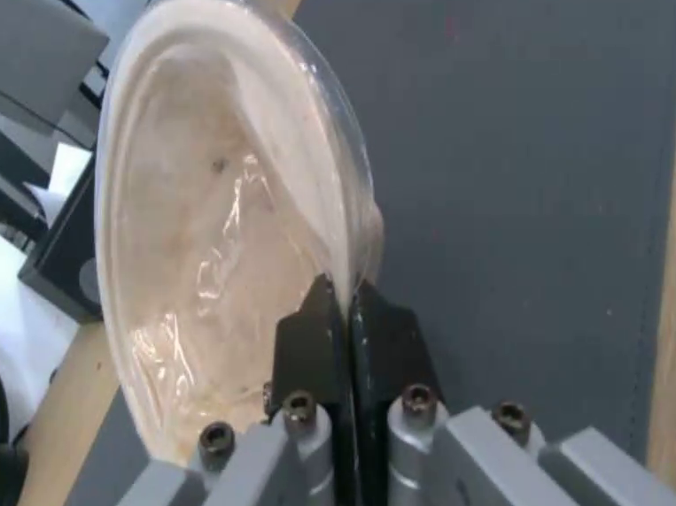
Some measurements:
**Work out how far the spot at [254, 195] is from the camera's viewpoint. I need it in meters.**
0.180

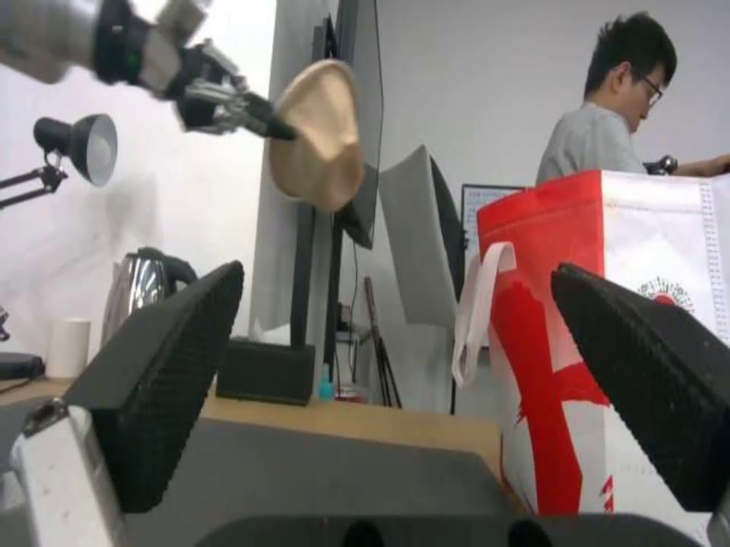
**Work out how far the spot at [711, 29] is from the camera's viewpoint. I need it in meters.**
2.917

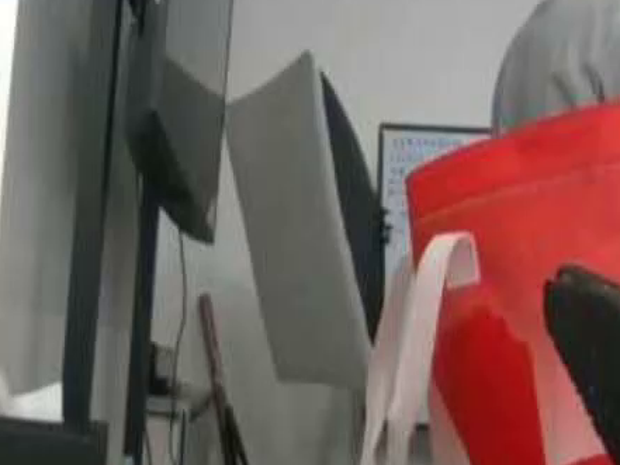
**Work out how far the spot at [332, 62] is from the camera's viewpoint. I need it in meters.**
3.227

